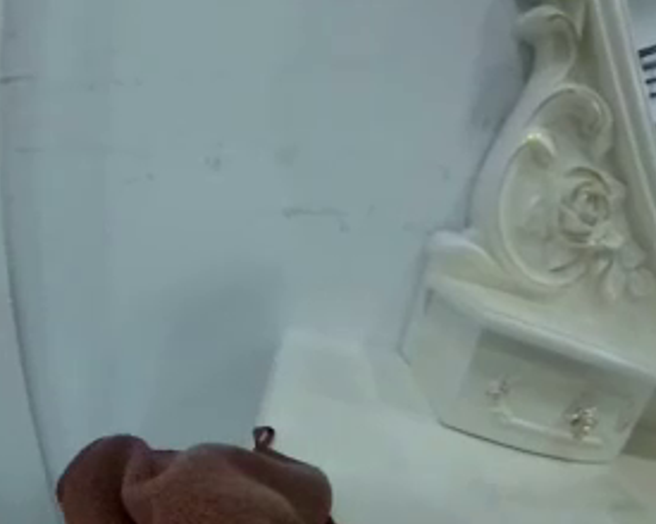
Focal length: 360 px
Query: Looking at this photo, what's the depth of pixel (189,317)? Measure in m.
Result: 0.381 m.
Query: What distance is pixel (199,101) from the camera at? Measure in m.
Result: 0.355 m.
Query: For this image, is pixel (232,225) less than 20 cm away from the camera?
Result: No.
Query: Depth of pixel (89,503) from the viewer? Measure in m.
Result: 0.081 m.
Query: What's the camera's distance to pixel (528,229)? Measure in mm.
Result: 343 mm.
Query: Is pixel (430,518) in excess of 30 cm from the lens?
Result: No.
